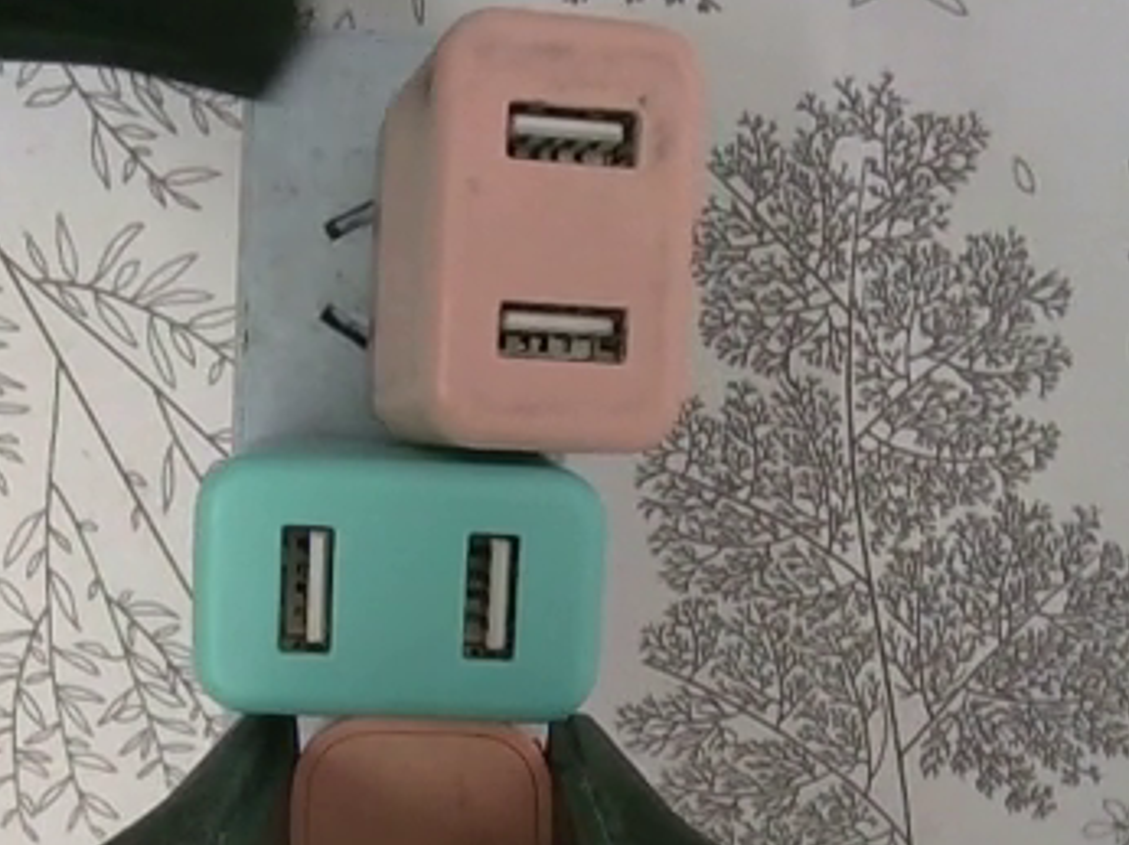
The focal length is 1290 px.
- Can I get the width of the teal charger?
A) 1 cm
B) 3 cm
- B
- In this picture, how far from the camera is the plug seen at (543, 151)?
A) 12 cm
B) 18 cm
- A
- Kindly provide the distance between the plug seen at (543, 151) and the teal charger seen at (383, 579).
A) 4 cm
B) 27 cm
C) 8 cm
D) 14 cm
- A
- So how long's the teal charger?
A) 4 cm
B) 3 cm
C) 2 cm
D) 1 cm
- A
